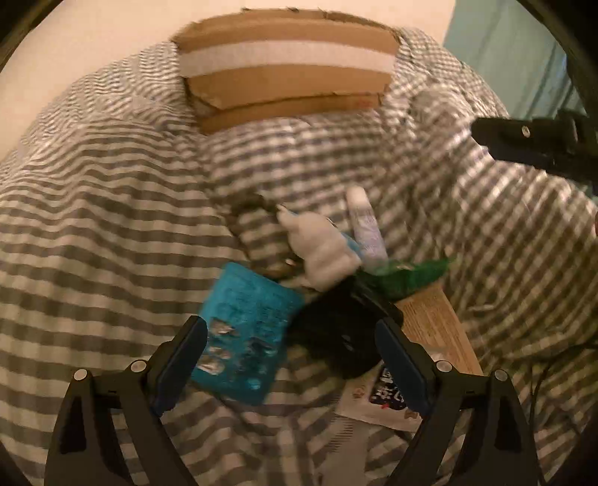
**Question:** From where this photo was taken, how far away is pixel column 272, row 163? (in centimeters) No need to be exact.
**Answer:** Somewhere near 22 centimeters.

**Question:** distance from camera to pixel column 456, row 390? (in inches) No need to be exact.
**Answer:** That's 2 inches.

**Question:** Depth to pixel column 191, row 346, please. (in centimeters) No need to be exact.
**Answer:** 8 centimeters, roughly.

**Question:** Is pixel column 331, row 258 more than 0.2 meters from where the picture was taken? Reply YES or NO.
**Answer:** NO.

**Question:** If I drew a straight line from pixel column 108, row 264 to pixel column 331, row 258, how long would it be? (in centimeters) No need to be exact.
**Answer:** 16 centimeters

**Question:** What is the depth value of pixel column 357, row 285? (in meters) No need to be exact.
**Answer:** I'd say 0.15 meters.

